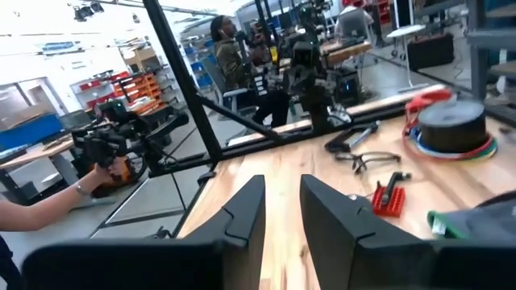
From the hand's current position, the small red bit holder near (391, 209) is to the right.
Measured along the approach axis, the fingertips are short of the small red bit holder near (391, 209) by 0.26 meters.
